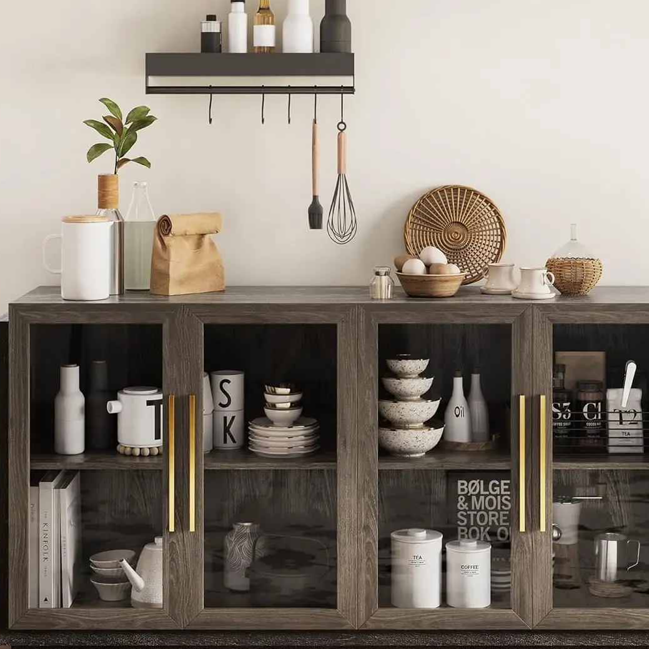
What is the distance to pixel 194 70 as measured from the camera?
3.25 m

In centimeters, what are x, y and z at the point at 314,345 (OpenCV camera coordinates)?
(-3, 5, 307)

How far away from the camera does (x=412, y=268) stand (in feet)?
10.1

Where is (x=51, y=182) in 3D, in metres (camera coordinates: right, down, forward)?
(-0.79, -0.41, 3.45)

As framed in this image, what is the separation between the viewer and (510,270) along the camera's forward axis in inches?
124

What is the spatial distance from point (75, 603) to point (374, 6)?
183 cm

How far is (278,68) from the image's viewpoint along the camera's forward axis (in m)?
3.25

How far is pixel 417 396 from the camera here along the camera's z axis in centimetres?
309

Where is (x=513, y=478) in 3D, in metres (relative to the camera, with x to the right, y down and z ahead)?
(0.48, 0.40, 3.04)

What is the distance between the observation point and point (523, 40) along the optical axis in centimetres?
337

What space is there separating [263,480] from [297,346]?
361mm

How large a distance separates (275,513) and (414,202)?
98cm

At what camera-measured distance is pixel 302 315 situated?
3.01 m

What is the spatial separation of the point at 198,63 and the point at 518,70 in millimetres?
905

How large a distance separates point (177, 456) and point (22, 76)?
3.97 feet

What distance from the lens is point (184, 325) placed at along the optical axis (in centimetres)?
301

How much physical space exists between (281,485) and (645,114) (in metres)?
1.48

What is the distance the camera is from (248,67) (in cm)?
325
